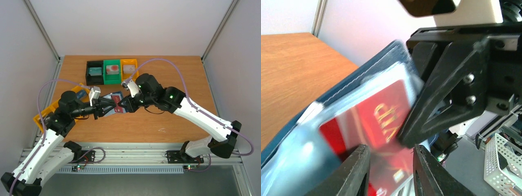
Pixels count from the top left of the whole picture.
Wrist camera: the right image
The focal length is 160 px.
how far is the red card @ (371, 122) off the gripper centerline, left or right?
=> 1.1 cm left
